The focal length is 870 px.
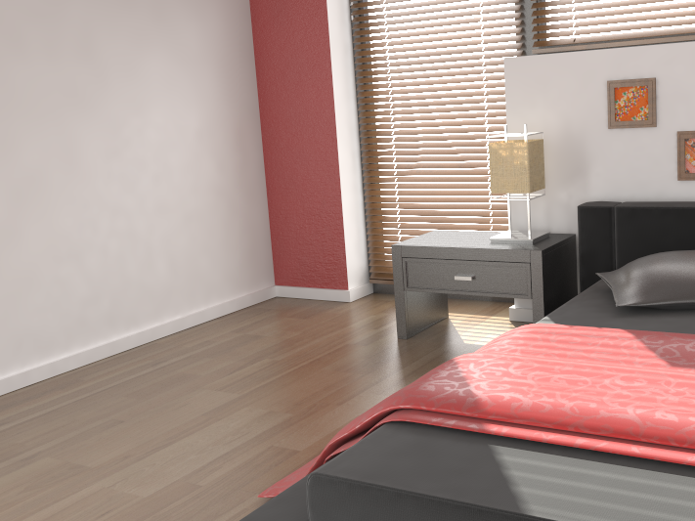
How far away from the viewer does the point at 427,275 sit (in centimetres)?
371

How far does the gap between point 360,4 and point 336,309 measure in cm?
159

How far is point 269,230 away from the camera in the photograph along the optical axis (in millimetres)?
4857

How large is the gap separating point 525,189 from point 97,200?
1.86 m

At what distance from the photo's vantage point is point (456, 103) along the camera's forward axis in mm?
4258

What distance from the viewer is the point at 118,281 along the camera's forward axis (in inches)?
158

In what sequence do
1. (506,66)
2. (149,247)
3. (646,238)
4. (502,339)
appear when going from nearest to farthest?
1. (502,339)
2. (646,238)
3. (506,66)
4. (149,247)

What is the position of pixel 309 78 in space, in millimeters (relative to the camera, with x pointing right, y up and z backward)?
(-197, 947, -4519)

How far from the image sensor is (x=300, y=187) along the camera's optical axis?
4684 millimetres

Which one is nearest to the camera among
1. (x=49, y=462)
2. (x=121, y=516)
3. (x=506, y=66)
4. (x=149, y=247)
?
(x=121, y=516)

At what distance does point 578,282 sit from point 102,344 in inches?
83.8

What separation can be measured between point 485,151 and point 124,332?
1.91 m

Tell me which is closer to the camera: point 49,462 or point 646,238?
point 49,462

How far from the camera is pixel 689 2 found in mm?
3575

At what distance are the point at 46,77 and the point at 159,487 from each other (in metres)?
1.92

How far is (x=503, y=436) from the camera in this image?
1.88 metres

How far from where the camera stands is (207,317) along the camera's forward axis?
4456 mm

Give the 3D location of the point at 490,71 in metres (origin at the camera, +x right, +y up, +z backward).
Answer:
(0.69, 0.91, -4.13)

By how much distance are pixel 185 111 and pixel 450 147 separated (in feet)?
4.32

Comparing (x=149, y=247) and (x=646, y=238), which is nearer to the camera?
(x=646, y=238)

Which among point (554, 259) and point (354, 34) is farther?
point (354, 34)

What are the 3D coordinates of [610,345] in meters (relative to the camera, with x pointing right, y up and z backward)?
(0.73, -0.24, -2.37)

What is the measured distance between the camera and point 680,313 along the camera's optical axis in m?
2.74
